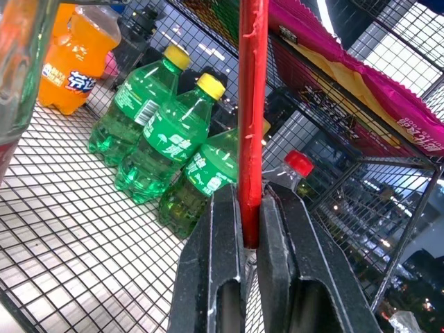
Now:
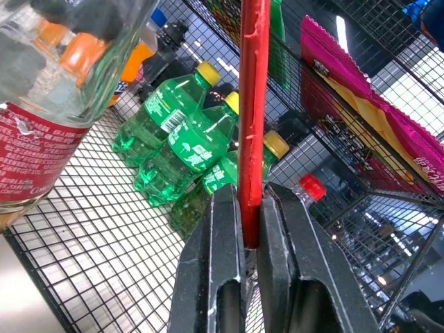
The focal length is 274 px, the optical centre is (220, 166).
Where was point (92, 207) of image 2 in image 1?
[69, 214]
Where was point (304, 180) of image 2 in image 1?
[290, 157]
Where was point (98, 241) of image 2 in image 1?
[77, 250]
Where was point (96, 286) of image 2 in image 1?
[78, 298]
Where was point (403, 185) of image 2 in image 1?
[390, 150]
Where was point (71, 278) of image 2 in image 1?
[47, 294]
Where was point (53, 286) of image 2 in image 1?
[26, 306]
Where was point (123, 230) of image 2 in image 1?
[106, 234]
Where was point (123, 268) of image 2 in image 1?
[108, 273]
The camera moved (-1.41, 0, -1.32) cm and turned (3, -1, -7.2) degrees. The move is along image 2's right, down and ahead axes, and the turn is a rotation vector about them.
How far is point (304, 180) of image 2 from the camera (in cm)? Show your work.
Match in image 1: (290, 157)
Lens distortion: small
Corrected for the turn = (290, 157) rotated by (-3, 1, 7.2) degrees = (295, 180)
Disparity in x = 295 − 304 = -9 px, too small to triangulate
Estimated depth ≈ 30.9 cm
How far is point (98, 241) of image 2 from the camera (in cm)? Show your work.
Match in image 1: (77, 250)
Lens distortion: small
Corrected for the turn = (77, 250) rotated by (-3, 1, 7.2) degrees = (70, 246)
Disparity in x = 70 − 98 = -28 px
Pixels from centre = 70 − 220 = -150 px
Depth = (focal length × move right − pixels from centre × move ahead) ÷ disparity = (274 × (-1.41) − (-150) × (-1.32)) ÷ (-28) = (-386.34 − 198) ÷ (-28) = -584.34 ÷ (-28) = 20.9 cm
